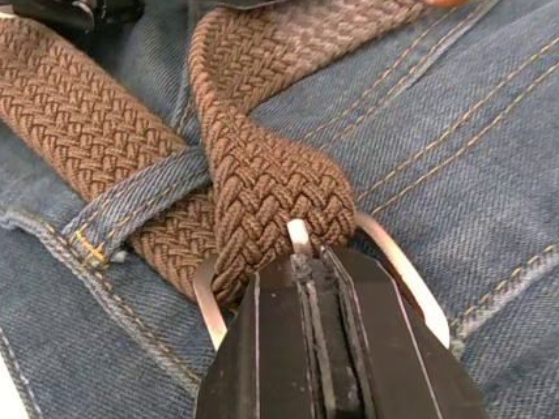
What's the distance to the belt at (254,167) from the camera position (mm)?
The camera is 105 mm from the belt at (254,167).
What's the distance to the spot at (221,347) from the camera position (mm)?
The camera is 67 mm from the spot at (221,347).
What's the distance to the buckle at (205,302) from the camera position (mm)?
The camera is 96 mm from the buckle at (205,302).
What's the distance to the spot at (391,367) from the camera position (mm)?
The camera is 61 mm from the spot at (391,367).
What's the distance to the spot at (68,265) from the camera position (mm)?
The camera is 120 mm from the spot at (68,265).
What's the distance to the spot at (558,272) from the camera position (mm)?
The camera is 99 mm from the spot at (558,272).
